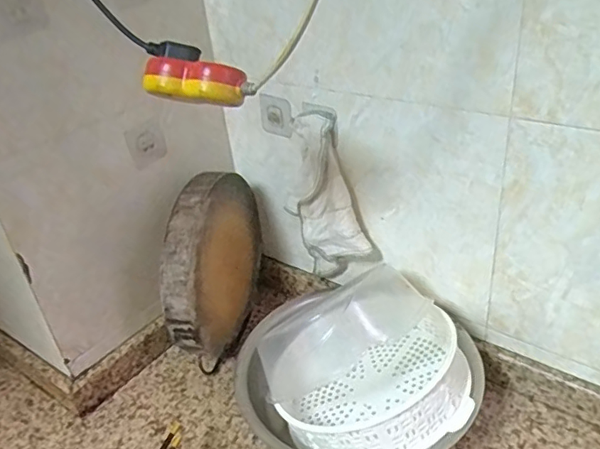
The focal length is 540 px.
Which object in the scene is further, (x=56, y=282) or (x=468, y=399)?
(x=56, y=282)

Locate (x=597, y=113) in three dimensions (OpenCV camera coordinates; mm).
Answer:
(285, -107, 519)

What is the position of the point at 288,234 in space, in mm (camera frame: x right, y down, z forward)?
(-19, 17, 889)

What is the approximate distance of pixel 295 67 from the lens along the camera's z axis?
2.395 feet

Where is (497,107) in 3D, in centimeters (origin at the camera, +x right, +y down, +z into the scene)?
(21.2, -12.6, 58.2)

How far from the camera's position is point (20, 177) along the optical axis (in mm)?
622

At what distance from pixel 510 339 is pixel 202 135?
1.730ft

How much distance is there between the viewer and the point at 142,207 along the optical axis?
2.505ft

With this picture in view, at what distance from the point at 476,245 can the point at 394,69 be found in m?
0.240

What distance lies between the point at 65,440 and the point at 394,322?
1.493ft

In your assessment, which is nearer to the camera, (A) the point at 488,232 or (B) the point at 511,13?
(B) the point at 511,13

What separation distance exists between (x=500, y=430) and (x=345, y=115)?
446 mm

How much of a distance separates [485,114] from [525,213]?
12.3 centimetres

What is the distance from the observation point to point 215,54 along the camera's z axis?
0.835 meters

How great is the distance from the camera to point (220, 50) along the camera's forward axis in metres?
0.826

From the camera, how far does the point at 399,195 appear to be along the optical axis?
720 mm

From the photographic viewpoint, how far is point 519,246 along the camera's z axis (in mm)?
640

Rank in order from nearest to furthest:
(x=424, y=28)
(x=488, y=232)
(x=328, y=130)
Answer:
(x=424, y=28) < (x=488, y=232) < (x=328, y=130)

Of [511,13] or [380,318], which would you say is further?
[380,318]

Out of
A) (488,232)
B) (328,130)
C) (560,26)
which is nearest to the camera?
(560,26)

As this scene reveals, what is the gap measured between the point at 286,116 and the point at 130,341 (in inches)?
15.61

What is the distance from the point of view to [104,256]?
28.96 inches

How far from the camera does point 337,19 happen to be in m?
0.664
